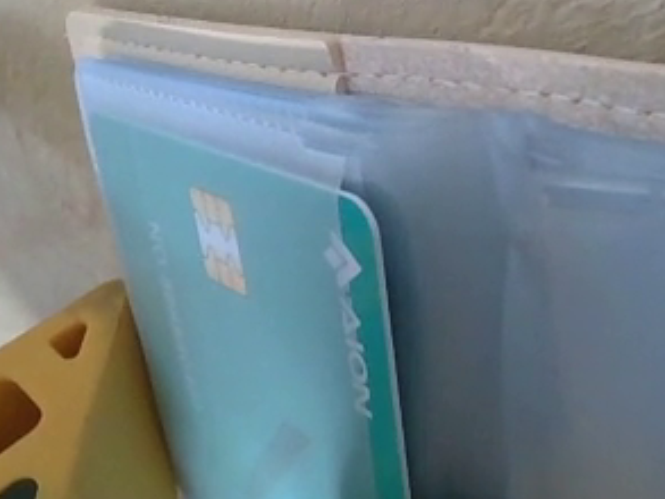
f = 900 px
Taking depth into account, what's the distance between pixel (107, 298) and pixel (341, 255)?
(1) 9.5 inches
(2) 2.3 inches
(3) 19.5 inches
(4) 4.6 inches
(2) 2.3 inches
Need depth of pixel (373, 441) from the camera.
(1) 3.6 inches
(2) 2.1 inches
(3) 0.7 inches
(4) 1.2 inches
(1) 3.6 inches
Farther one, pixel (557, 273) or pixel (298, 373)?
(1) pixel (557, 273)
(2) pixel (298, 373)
(2) pixel (298, 373)
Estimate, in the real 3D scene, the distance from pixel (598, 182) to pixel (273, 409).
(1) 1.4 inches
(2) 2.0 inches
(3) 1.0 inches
(2) 2.0 inches
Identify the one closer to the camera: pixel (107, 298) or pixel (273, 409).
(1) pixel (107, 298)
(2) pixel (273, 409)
(2) pixel (273, 409)
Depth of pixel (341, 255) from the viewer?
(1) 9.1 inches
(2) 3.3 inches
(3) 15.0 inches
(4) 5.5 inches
(2) 3.3 inches
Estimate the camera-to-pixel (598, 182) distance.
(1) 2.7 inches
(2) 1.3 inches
(1) 2.7 inches
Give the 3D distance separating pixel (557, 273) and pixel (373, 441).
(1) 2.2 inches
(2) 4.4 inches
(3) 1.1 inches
(3) 1.1 inches
